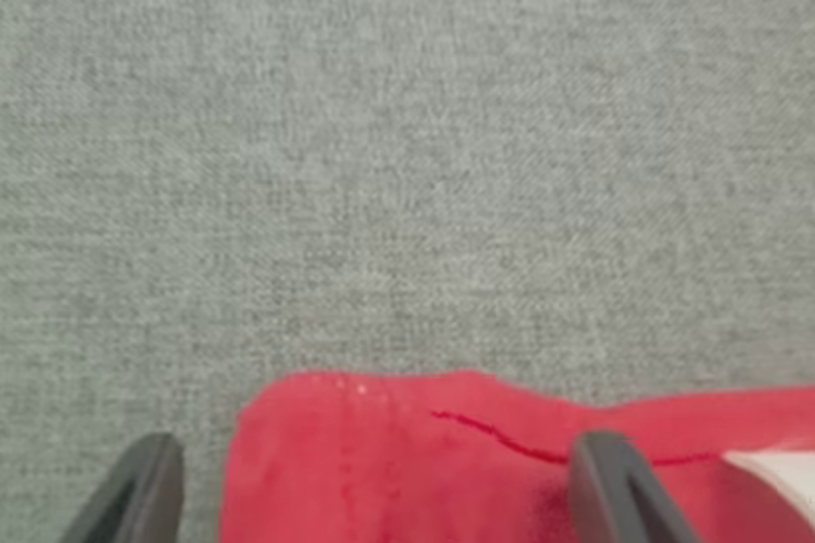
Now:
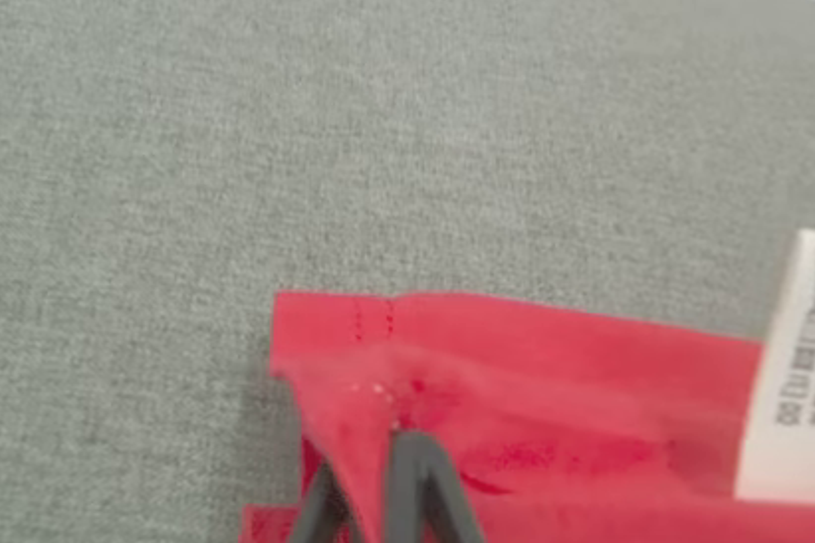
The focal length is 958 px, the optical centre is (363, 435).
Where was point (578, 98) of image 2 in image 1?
[645, 89]
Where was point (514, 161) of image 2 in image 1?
[564, 289]
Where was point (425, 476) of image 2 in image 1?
moved
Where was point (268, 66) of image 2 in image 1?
[134, 164]
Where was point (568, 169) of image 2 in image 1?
[650, 282]
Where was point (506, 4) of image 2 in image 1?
out of view
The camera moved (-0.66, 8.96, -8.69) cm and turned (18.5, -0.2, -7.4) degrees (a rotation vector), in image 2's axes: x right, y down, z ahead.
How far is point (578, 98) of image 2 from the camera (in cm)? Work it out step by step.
Match in image 1: (645, 89)
Lens distortion: small
Without the rotation = (645, 89) rotated by (-18.5, 0.2, 7.4) degrees = (654, 448)
Parallax in y = 448 − 98 = 350 px
Pixels from centre = 448 − 435 = 13 px
Depth = (focal length × move down − pixels from centre × move ahead) / parallax = (958 × 8.96 − 13 × (-8.69)) / 350 = (8583.68 − (-112.97)) / 350 = 8696.65 / 350 = 24.8 cm
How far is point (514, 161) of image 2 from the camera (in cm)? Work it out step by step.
Match in image 1: (564, 289)
Lens distortion: small
Without the rotation = (564, 289) rotated by (-18.5, 0.2, 7.4) degrees = (566, 628)
Parallax in y = 628 − 161 = 467 px
Pixels from centre = 628 − 435 = 193 px
Depth = (focal length × move down − pixels from centre × move ahead) / parallax = (958 × 8.96 − 193 × (-8.69)) / 467 = (8583.68 − (-1677.17)) / 467 = 10260.85 / 467 = 22.0 cm
